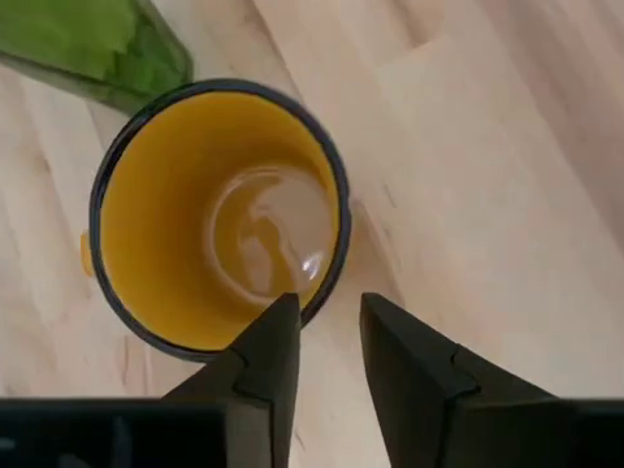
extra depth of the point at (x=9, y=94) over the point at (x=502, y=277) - 7.8 centimetres
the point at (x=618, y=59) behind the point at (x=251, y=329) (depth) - 14.6 centimetres
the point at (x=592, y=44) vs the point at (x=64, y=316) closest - the point at (x=592, y=44)
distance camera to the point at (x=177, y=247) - 21.5 centimetres
